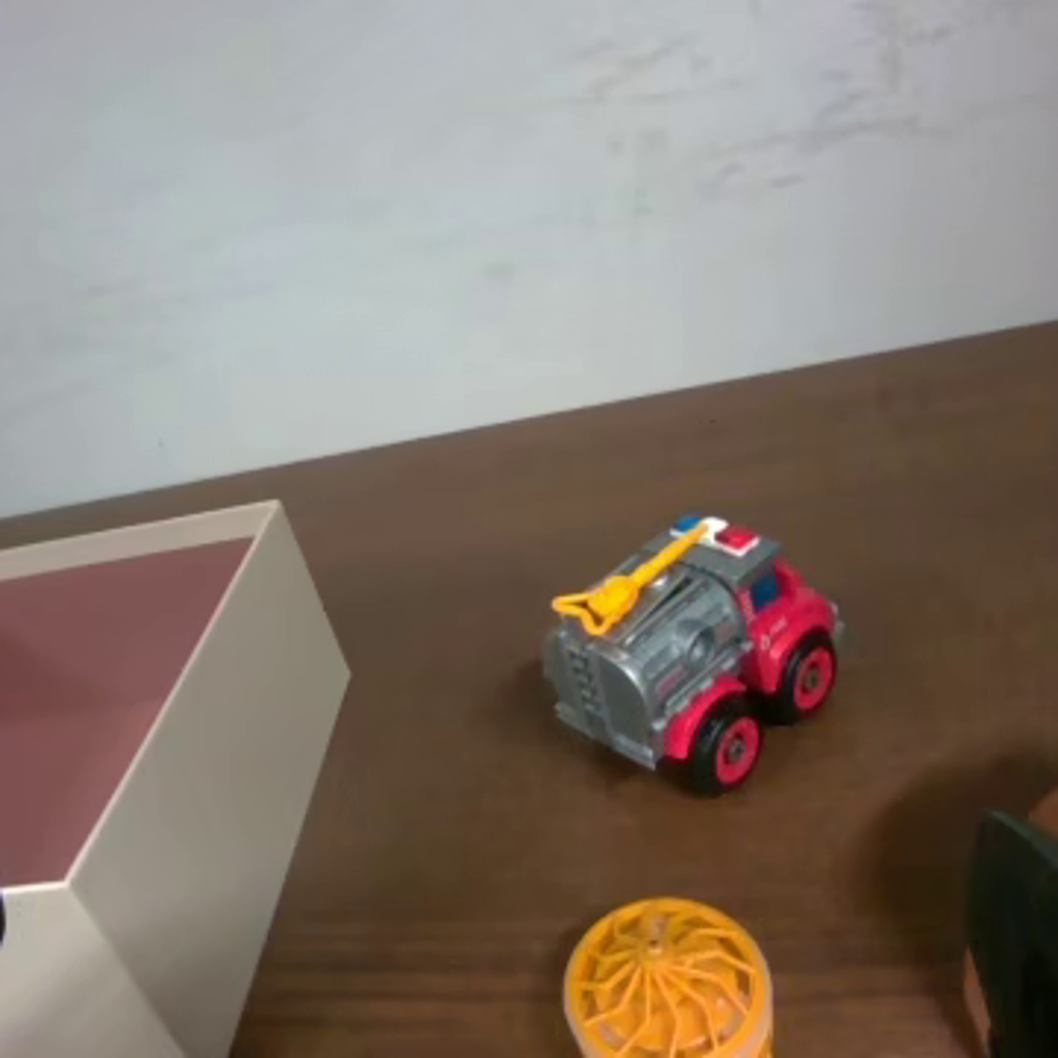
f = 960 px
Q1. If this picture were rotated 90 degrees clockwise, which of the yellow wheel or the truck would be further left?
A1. the yellow wheel

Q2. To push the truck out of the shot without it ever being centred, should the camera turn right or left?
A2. left

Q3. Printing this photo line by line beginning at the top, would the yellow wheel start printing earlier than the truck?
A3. no

